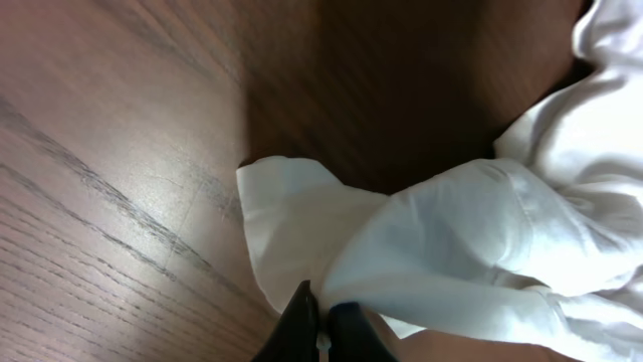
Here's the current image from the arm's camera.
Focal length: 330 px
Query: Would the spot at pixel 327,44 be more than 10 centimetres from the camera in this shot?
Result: Yes.
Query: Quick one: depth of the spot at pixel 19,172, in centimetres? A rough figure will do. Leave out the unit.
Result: 14
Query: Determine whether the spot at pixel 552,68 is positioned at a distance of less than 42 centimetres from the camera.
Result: Yes.
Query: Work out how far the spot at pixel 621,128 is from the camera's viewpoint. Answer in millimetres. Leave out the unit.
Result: 182
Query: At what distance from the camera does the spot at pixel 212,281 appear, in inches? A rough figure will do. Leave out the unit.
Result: 7
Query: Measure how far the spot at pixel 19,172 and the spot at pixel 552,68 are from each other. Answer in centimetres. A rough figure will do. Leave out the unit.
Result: 27
